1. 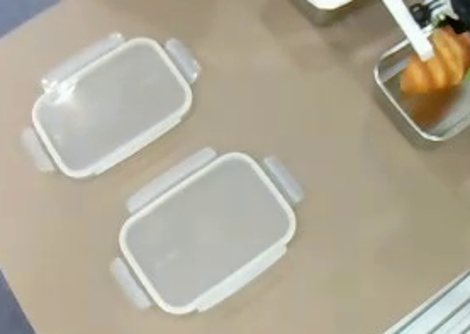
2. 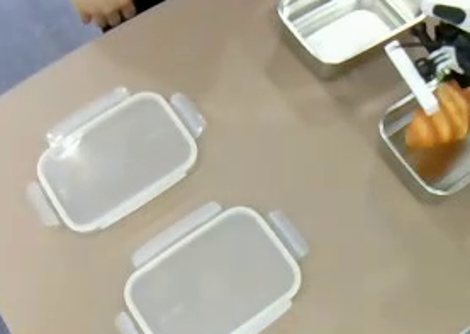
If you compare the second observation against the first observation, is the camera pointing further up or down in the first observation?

down

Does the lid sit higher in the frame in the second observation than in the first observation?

no

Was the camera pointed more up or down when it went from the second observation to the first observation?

down

